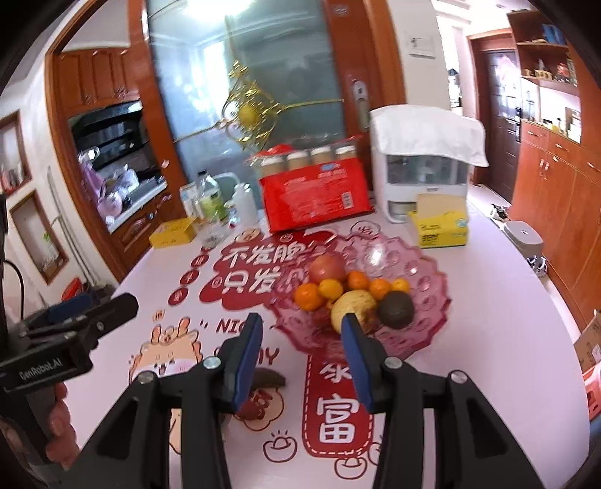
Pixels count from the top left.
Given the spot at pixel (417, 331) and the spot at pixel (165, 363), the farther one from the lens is the spot at pixel (165, 363).
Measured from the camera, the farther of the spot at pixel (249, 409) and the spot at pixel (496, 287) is the spot at pixel (496, 287).
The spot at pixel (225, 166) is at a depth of 73.2 cm.
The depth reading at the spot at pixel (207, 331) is 39.6 cm.
